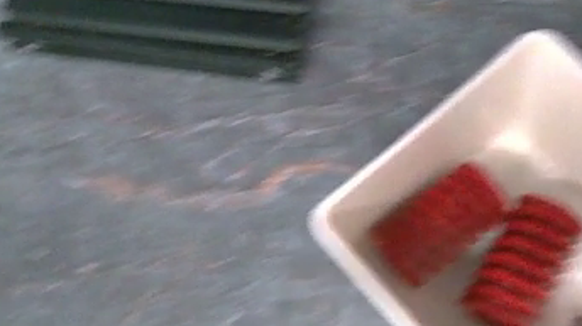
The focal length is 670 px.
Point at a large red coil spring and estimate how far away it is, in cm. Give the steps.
Location: (510, 287)
Edges: (492, 325), (554, 203)
Apparent size = √((554 − 492)² + (325 − 203)²) = 137 px
Physical size ≈ 5.3 cm
Depth = focal length × physical size / apparent size = 670 × 5.3 / 137 = 25.9 cm
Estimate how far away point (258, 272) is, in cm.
29.6
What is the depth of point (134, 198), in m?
0.313
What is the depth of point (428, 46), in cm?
32.0
